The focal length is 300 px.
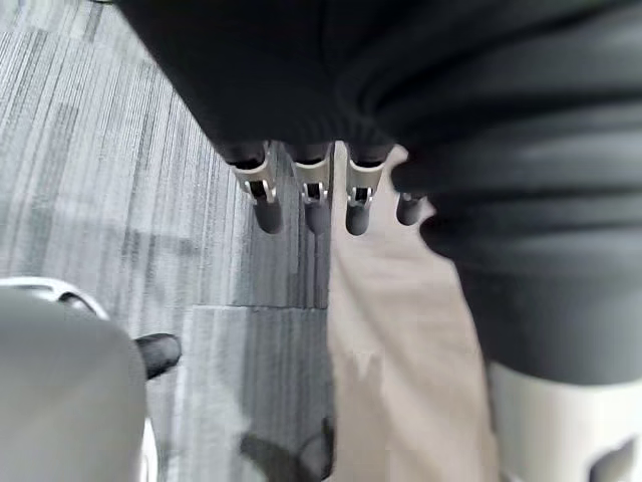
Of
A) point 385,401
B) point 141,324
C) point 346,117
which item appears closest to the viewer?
point 346,117

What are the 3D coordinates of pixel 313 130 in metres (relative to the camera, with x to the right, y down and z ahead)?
(-0.004, -0.033, 0.084)

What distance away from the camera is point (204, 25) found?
0.180 feet

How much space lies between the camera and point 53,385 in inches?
5.62

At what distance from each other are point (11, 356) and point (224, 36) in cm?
17.0

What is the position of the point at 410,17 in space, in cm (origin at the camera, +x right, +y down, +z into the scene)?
(1.2, -3.5, 4.5)

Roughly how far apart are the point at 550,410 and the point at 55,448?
0.194 meters

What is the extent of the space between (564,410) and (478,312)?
0.076ft

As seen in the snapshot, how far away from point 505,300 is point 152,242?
0.525 metres

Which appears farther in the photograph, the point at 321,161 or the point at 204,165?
the point at 204,165

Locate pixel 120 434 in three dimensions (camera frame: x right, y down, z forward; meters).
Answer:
(-0.119, 0.105, 0.172)

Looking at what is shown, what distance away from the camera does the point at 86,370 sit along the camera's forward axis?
0.528ft

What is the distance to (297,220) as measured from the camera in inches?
22.58

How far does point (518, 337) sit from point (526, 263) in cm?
1.7

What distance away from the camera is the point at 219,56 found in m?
0.061

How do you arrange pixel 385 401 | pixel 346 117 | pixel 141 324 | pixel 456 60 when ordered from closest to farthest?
pixel 456 60, pixel 346 117, pixel 385 401, pixel 141 324

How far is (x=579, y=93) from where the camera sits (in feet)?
0.142

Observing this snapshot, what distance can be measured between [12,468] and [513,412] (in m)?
0.188

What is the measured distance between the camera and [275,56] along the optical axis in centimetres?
6.0

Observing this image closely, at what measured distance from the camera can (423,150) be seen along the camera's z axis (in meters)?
0.061

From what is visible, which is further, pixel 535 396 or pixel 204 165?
pixel 204 165

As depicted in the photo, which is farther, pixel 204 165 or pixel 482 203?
pixel 204 165

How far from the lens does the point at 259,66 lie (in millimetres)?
63
